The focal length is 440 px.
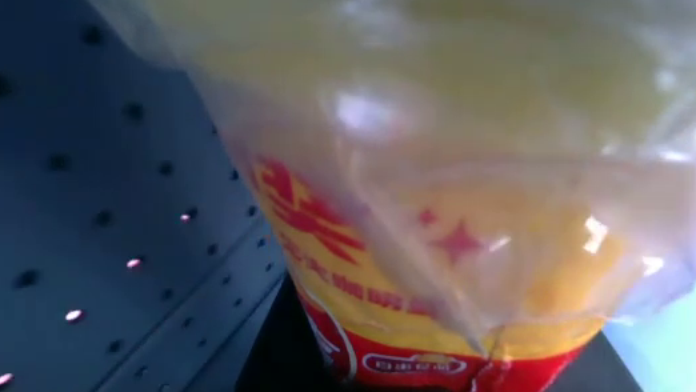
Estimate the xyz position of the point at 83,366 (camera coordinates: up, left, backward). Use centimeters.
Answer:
(-6.1, 9.4, -16.0)

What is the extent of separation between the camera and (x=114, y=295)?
0.523ft

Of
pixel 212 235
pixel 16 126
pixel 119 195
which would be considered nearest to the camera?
pixel 16 126

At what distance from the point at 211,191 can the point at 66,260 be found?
57 mm

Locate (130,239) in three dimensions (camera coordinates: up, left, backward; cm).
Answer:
(-1.5, 7.6, -15.7)

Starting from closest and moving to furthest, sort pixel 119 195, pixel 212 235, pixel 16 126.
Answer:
pixel 16 126
pixel 119 195
pixel 212 235

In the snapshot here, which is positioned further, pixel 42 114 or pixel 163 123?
pixel 163 123

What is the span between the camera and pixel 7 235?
121 mm

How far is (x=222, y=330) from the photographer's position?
0.752 ft

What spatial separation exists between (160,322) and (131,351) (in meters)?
0.015

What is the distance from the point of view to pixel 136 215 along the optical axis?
0.508 feet

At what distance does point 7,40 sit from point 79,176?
0.041 m

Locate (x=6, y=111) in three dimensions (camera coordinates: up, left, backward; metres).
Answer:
(0.020, 0.082, -0.110)

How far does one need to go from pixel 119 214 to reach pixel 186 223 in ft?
0.099

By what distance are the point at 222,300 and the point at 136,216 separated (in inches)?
3.10

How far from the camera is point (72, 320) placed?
0.150 metres

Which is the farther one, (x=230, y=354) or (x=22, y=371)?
(x=230, y=354)

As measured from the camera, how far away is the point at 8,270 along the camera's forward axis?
0.125m

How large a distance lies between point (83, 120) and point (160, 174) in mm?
34

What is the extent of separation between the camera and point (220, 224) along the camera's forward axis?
0.195 m

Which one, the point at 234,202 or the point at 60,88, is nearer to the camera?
the point at 60,88

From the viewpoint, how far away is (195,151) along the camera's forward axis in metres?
0.166

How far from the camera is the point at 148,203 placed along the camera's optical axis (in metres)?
0.157
